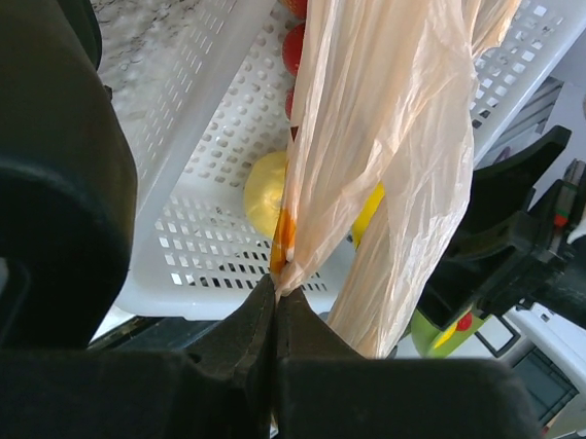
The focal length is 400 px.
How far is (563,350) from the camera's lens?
403mm

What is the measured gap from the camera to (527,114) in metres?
0.603

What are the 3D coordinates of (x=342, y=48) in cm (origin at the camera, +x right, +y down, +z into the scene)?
(1.7, -5.7, 13.6)

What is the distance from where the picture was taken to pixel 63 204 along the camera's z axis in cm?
4.6

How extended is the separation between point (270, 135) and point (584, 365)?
38.5 cm

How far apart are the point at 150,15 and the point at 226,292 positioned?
17.1cm

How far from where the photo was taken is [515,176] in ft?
0.852

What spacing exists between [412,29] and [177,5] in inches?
6.16

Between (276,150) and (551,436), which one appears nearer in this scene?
(276,150)

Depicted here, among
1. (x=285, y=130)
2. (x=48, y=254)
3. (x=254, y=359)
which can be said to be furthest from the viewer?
(x=285, y=130)

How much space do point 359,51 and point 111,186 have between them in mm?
109

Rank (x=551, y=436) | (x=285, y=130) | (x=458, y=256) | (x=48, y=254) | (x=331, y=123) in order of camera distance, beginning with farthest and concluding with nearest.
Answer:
(x=551, y=436)
(x=285, y=130)
(x=458, y=256)
(x=331, y=123)
(x=48, y=254)

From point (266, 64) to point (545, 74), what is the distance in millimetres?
223

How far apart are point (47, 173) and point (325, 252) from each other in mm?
101

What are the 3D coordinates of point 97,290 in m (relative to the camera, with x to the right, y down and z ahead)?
(-0.028, 0.010, 0.056)

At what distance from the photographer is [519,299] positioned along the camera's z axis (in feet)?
0.748

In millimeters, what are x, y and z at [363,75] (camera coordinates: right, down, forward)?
(24, -49, 139)

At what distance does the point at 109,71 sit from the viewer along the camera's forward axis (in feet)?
0.775

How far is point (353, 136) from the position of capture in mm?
141

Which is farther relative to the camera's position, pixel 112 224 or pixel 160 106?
pixel 160 106

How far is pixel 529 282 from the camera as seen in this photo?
21.2 centimetres

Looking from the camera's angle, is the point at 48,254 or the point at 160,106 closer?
the point at 48,254

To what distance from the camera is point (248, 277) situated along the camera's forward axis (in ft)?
0.969
